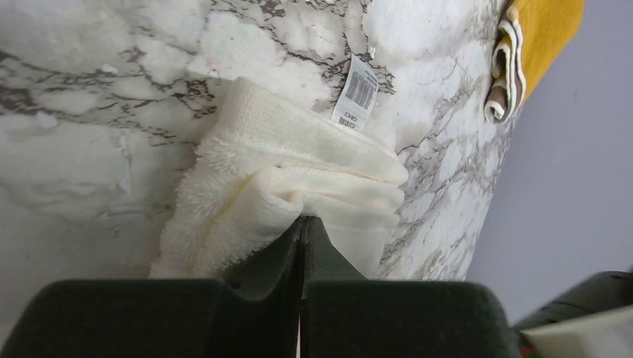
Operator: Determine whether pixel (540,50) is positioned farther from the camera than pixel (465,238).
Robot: no
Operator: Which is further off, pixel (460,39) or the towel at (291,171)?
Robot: pixel (460,39)
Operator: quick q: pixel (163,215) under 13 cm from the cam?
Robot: yes
